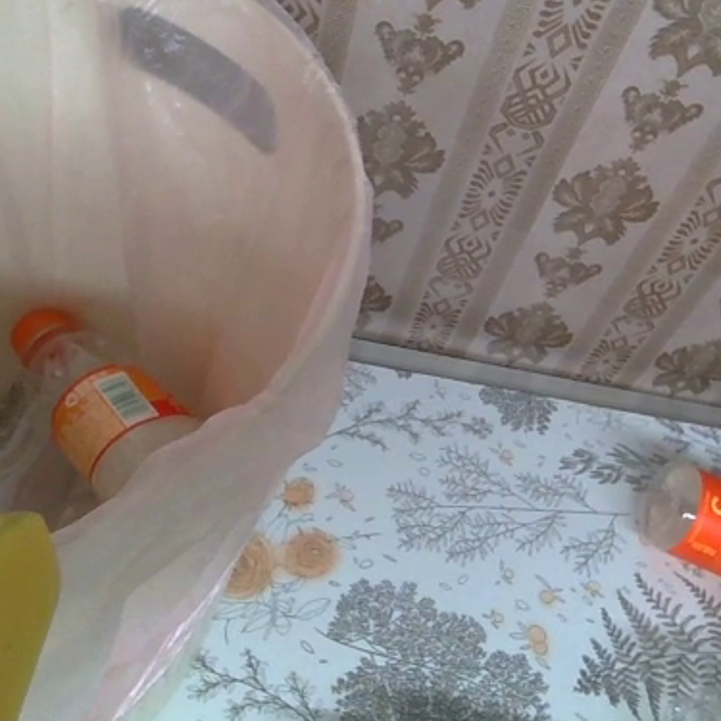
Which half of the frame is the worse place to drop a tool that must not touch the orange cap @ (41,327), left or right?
left
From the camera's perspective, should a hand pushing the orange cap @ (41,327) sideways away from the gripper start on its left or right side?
right
